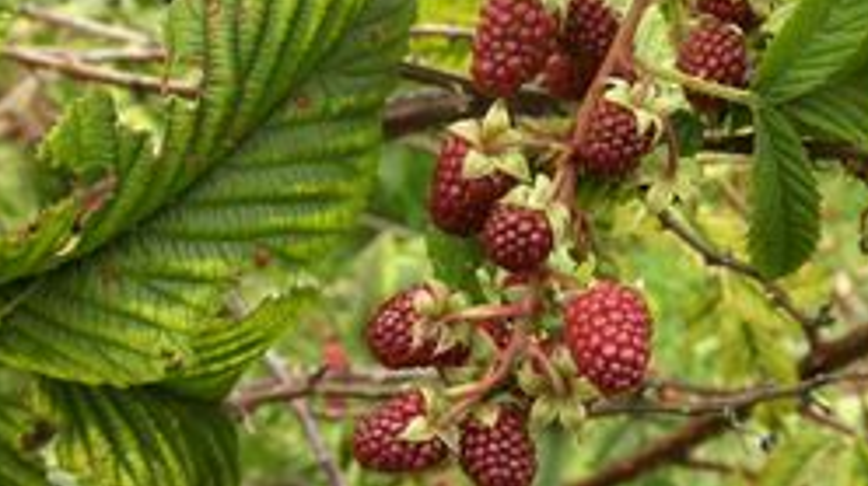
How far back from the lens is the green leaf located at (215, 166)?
41 cm
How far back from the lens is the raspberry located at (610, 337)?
38 cm
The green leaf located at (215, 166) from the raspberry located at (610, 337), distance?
8 cm
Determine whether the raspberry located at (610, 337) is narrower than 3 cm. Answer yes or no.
yes
